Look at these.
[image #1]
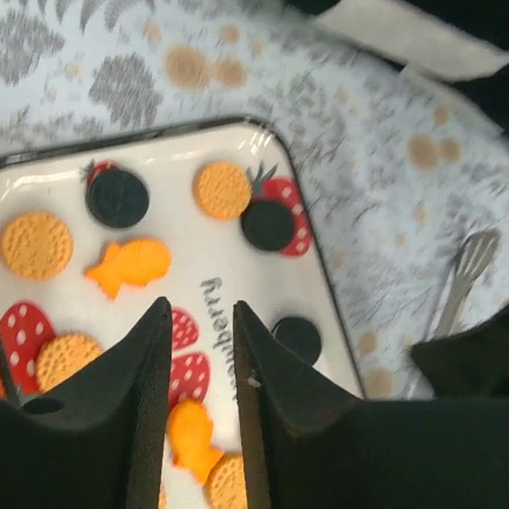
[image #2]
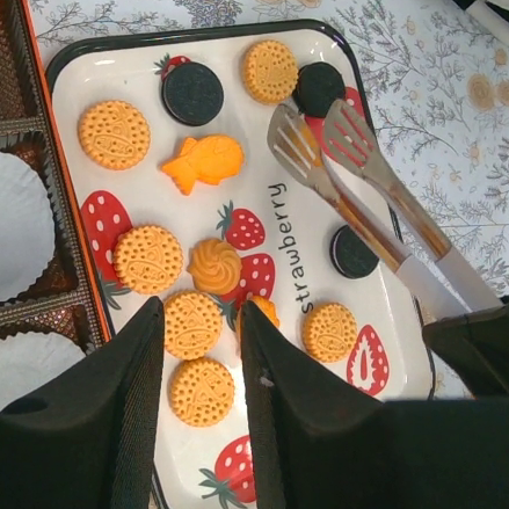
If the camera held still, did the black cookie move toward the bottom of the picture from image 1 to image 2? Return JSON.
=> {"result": "no"}
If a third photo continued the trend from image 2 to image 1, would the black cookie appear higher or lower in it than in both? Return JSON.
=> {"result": "lower"}
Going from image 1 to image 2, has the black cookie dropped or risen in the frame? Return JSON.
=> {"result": "risen"}
